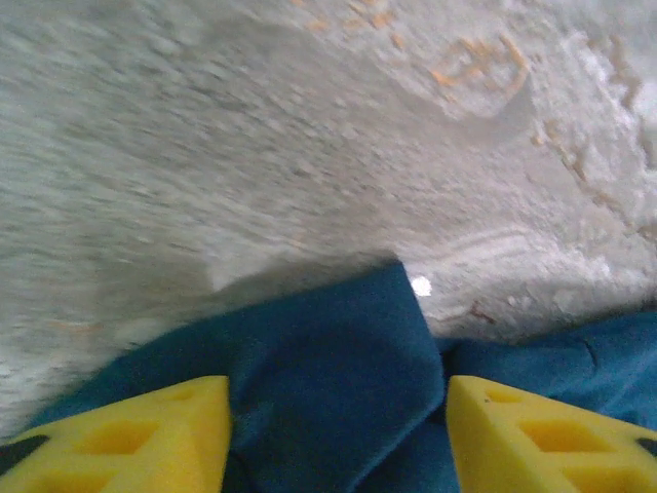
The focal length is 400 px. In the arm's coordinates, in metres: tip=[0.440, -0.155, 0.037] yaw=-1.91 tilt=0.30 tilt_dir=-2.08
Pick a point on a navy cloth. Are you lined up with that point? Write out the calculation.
Navy cloth: pixel (339, 372)
Going straight down, the gripper lands at: (336, 391)
Offset right in the image ≈ 0.001 m
Offset up in the image ≈ 0.003 m
Image right, in the arm's axes = (cos(yaw), sin(yaw)) = (cos(-1.91), sin(-1.91)) = (-0.333, -0.943)
Image up, in the arm's axes = (-sin(yaw), cos(yaw)) = (0.943, -0.333)
Move = offset right × image right + offset up × image up = 0.001 × (-0.333, -0.943) + 0.003 × (0.943, -0.333) = (0.002, -0.002) m
New position = tip + move = (0.440, -0.155) + (0.002, -0.002) = (0.442, -0.157) m
Distance to move = √(0.002² + (-0.002)²) = 0.003 m
Lined up (within 0.02 m)? 0.003 < 0.02, so yes
